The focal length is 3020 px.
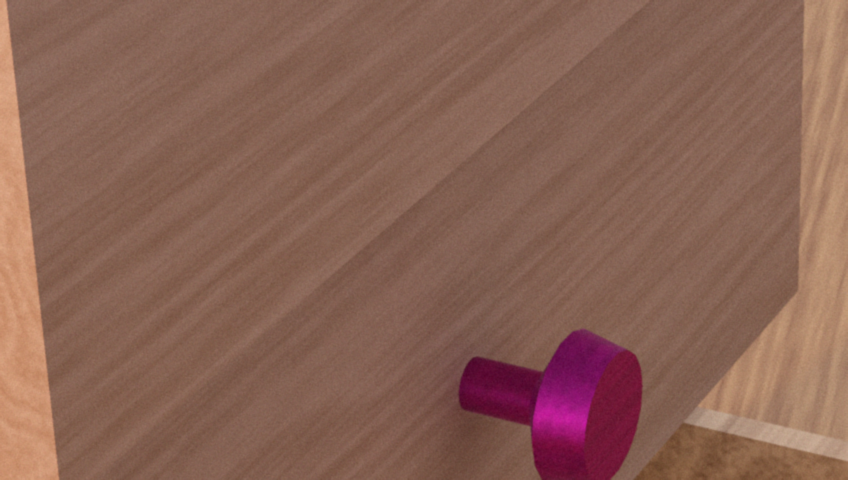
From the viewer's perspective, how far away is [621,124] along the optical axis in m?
0.577

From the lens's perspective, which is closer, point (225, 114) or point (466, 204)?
point (225, 114)

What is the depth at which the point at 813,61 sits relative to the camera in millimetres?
1455

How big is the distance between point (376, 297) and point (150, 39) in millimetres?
135

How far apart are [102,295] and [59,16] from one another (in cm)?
3.9

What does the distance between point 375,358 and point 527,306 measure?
5.8cm

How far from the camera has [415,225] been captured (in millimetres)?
507

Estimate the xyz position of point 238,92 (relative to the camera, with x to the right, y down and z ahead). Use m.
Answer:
(-0.024, -0.019, 0.392)

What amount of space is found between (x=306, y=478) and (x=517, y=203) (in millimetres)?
78

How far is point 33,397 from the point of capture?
367 mm

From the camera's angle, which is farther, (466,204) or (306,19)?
(466,204)

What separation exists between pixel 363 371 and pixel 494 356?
5.1 cm

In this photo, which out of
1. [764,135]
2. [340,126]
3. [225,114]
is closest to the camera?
[225,114]

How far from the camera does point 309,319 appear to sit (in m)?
0.480

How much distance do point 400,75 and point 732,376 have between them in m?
0.773

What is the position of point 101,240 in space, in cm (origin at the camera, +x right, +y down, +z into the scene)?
(-3.9, 0.0, 37.0)

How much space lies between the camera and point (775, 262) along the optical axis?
0.669 metres

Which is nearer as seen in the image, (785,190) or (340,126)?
(340,126)

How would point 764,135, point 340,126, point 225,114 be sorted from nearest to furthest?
1. point 225,114
2. point 340,126
3. point 764,135

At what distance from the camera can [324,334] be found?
485 millimetres

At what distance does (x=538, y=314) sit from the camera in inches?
22.02

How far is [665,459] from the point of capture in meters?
0.713

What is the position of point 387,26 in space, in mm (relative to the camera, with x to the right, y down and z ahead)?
(-5, -30, 425)
